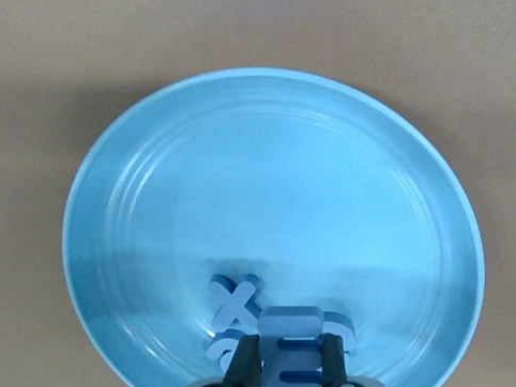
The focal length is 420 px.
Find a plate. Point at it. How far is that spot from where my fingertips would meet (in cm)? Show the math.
Where the fingertips would meet: pixel (291, 356), depth ~ 16.4 cm
Plate: pixel (276, 174), depth ~ 20.6 cm
Forward = object depth - fingertip depth = 20.6 - 16.4 = 4.2 cm
Right of the fingertips ~ -1.0 cm
Down from the fingertips ~ -7.5 cm
Straight-line distance = sqrt(forward**2 + right**2 + down**2) = sqrt(4.2**2 + (-1.0)**2 + (-7.5)**2) = 8.7 cm
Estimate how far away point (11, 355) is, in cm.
26.9
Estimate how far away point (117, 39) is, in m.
0.20
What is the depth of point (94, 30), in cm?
19.6
